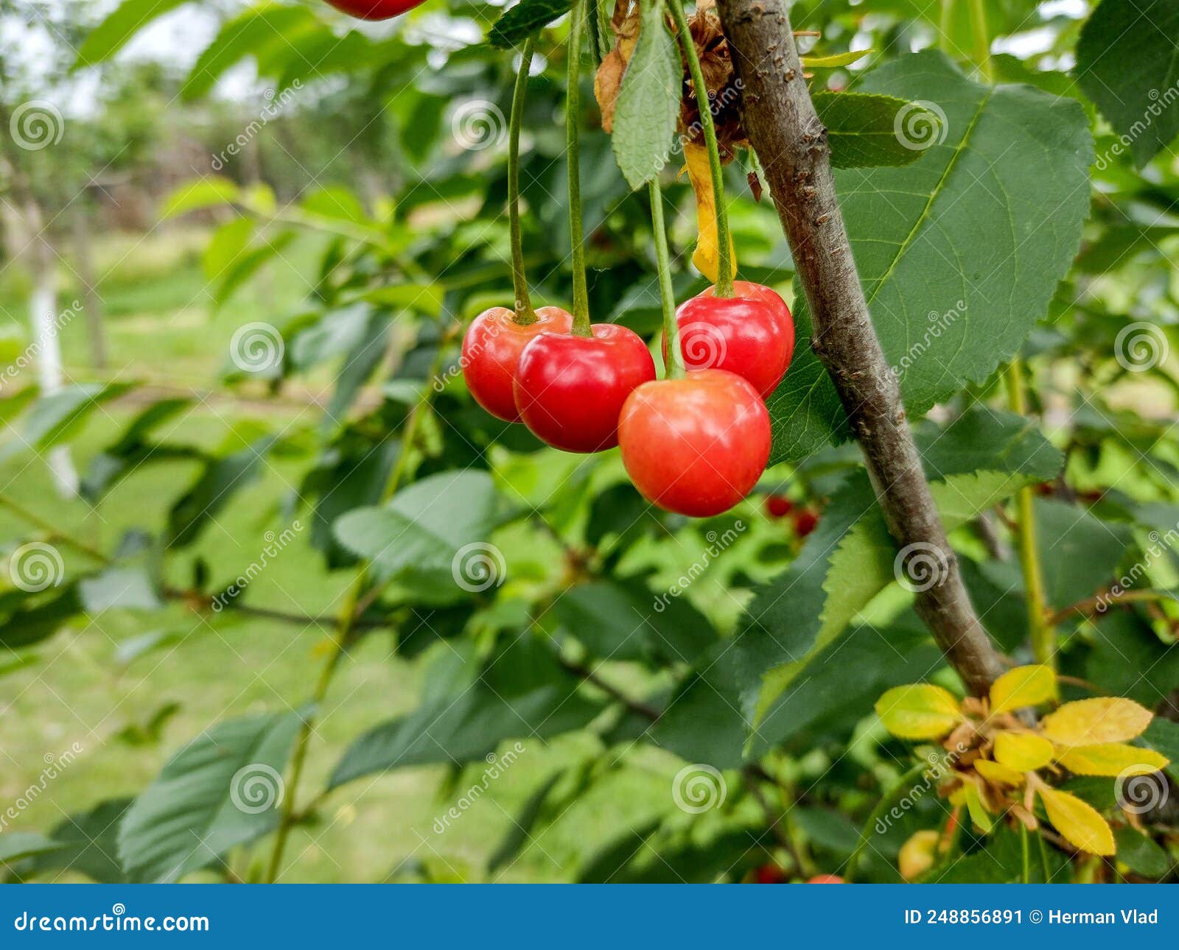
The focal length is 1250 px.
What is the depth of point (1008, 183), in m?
0.205
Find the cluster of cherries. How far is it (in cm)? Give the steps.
Location: (637, 408)
Endpoints: (463, 365), (764, 406)
Apparent span = √((764 − 463)² + (406 − 365)²) = 304 px
Actual span ≈ 4.4 cm
Distance = focal length × actual span / apparent span = 1250 × 4.4 / 304 = 18.1 cm
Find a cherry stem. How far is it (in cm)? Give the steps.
Location: (513, 191)
Endpoints: (518, 323), (525, 45)
Apparent span = √((525 − 518)² + (323 − 45)²) = 278 px
Actual span ≈ 4.1 cm
Distance = focal length × actual span / apparent span = 1250 × 4.1 / 278 = 18.4 cm
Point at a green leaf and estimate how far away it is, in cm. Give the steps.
Location: (949, 239)
Endpoints: (793, 459), (1037, 91)
Apparent span = √((1037 − 793)² + (459 − 91)²) = 442 px
Actual span ≈ 7.1 cm
Distance = focal length × actual span / apparent span = 1250 × 7.1 / 442 = 20.1 cm
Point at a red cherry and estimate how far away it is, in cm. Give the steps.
Location: (695, 441)
Endpoints: (623, 456), (769, 426)
Apparent span = √((769 − 623)² + (456 − 426)²) = 149 px
Actual span ≈ 2.0 cm
Distance = focal length × actual span / apparent span = 1250 × 2.0 / 149 = 16.8 cm
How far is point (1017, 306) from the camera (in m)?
0.195
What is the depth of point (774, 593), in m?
0.228
